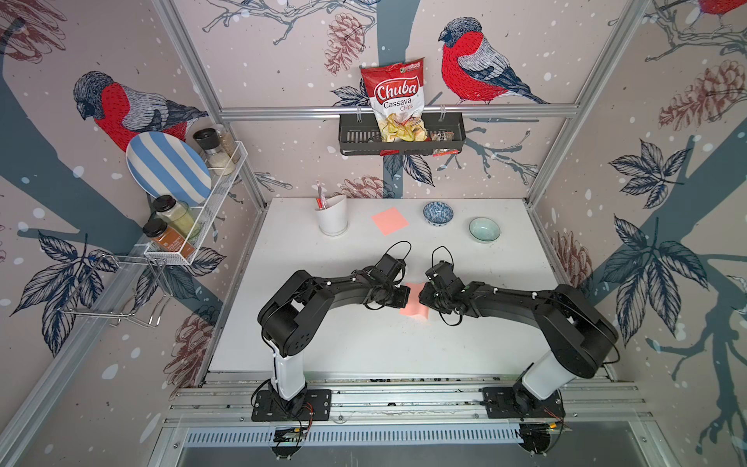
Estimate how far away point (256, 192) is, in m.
1.205
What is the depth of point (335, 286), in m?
0.572
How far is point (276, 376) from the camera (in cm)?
59.7
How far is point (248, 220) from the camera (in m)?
1.197
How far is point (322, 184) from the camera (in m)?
1.224
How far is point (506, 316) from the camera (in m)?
0.583
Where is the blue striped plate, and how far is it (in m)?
(181, 174), 0.752 m
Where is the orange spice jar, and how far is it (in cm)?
(171, 239), 63.4 cm
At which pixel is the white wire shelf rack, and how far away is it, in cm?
(181, 242), 64.5 cm
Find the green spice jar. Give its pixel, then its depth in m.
(177, 215), 0.656 m
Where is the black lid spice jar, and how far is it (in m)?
(221, 163), 0.849 m
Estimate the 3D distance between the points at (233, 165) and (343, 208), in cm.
37.3
